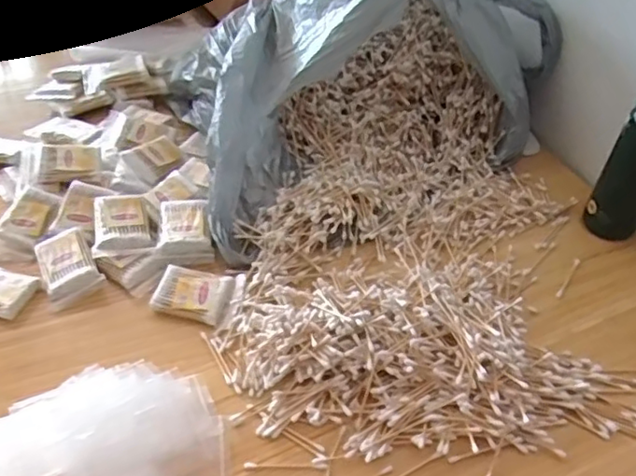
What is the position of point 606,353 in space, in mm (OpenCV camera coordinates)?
(285, 114, 586)

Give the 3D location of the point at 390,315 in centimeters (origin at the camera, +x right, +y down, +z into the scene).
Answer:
(7.0, 7.5, 57.8)

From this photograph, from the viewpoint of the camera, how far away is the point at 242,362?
1.896 feet

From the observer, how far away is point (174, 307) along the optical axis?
62.4cm

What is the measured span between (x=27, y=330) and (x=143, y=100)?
1.310 ft

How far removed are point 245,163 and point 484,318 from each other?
0.314 meters

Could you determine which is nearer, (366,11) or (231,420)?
(231,420)

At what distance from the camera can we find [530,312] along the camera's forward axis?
24.44 inches

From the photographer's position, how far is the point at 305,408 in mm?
529

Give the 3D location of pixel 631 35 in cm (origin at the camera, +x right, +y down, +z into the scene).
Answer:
(35.9, -23.2, 69.4)

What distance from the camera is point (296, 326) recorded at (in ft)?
1.808

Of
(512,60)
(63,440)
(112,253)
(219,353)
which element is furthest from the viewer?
(512,60)

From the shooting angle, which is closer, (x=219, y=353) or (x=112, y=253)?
(x=219, y=353)

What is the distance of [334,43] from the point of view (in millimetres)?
751

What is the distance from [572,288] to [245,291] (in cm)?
34.8

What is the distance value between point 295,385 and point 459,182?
0.347m

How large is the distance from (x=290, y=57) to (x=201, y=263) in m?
0.294

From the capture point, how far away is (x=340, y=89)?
0.829 m

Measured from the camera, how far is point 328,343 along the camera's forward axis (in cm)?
54.6

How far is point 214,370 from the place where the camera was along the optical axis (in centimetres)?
57.4

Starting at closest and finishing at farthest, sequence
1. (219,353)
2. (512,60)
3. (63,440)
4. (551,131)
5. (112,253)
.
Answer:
(63,440)
(219,353)
(112,253)
(512,60)
(551,131)

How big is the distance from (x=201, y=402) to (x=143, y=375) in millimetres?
60
